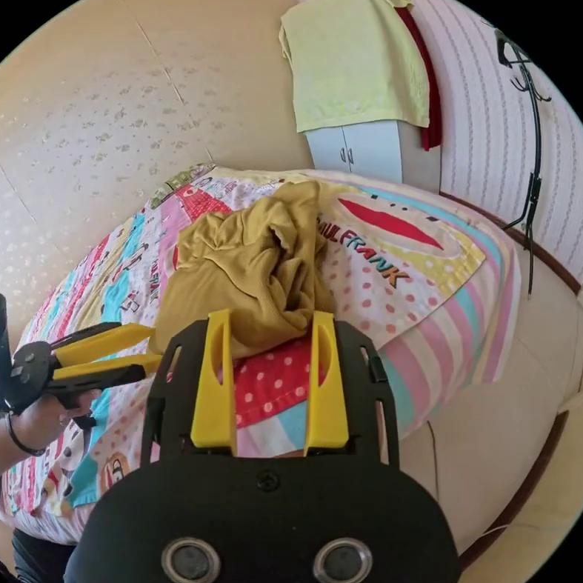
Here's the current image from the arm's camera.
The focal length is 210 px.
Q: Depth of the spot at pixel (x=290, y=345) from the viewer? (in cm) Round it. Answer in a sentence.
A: Looking through the camera, the spot at pixel (x=290, y=345) is about 21 cm away.
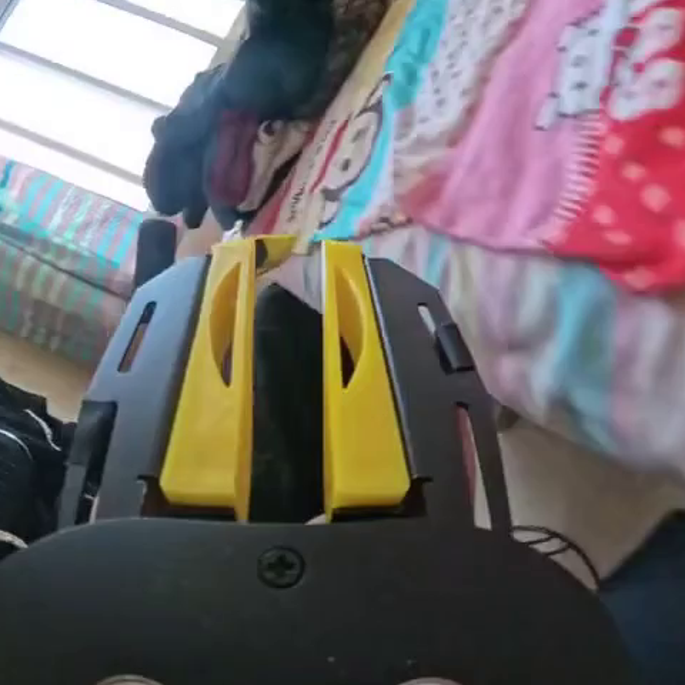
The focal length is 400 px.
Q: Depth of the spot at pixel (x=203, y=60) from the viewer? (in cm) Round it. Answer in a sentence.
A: Looking through the camera, the spot at pixel (x=203, y=60) is about 169 cm away.
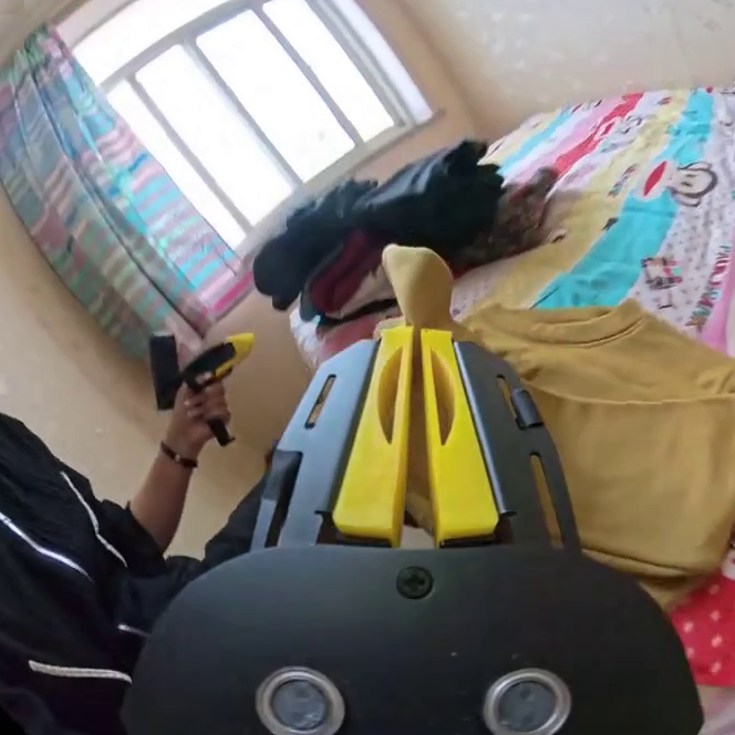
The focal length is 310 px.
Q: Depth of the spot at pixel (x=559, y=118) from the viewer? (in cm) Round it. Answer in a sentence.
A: Looking through the camera, the spot at pixel (x=559, y=118) is about 101 cm away.
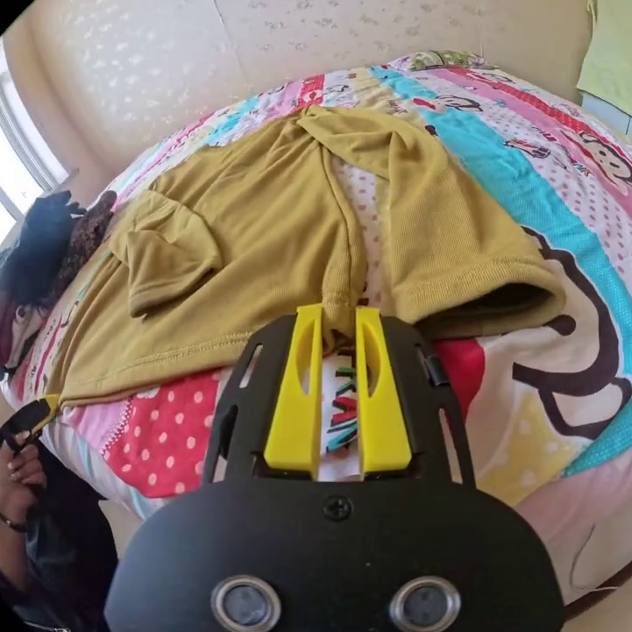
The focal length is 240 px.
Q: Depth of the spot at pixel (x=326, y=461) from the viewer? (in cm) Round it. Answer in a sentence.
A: Looking through the camera, the spot at pixel (x=326, y=461) is about 13 cm away.
